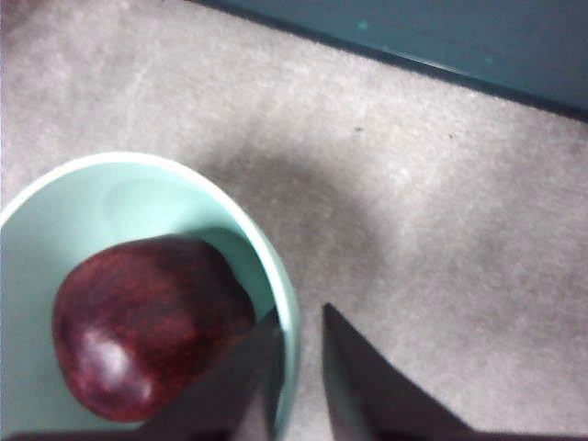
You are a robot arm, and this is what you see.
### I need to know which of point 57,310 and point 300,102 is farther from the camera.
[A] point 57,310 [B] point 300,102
B

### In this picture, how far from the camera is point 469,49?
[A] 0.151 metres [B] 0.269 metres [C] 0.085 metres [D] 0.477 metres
A

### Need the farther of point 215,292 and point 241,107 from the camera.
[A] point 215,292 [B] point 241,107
B

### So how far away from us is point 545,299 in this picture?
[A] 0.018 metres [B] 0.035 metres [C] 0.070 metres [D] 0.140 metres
D

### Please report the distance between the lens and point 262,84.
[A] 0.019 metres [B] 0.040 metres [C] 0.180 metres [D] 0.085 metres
C

